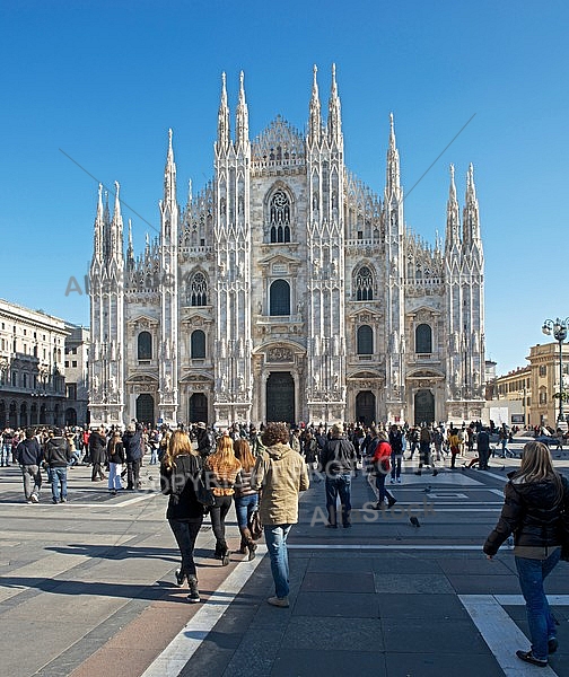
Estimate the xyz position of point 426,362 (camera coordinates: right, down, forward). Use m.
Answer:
(8.96, 1.53, 46.50)

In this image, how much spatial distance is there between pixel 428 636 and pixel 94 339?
4555cm

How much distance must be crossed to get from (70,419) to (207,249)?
120 ft

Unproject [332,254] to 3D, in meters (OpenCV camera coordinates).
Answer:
(3.03, -5.31, 46.44)

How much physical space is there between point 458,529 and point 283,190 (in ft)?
128

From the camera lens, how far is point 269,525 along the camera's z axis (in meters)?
7.14

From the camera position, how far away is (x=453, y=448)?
2473 centimetres

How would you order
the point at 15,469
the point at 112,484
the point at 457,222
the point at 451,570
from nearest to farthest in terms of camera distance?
the point at 451,570 < the point at 112,484 < the point at 15,469 < the point at 457,222

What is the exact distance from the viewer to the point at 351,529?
1188cm

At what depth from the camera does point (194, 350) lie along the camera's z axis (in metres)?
49.2

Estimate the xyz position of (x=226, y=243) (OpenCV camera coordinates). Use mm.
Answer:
(-3749, -6152, 47438)

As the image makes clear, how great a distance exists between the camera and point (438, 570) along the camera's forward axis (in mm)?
8703

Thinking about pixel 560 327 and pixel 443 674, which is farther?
pixel 560 327

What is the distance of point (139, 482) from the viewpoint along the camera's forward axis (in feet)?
60.7

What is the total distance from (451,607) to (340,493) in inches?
201

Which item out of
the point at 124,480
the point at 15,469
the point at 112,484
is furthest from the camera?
the point at 15,469

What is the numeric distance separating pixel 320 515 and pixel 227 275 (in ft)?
114

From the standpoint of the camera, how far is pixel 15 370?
211ft

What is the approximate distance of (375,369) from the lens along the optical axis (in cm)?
4678

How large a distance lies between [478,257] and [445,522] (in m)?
35.6

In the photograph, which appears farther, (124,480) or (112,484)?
(124,480)

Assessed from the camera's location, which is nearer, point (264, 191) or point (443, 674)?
point (443, 674)

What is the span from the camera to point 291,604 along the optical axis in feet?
23.9
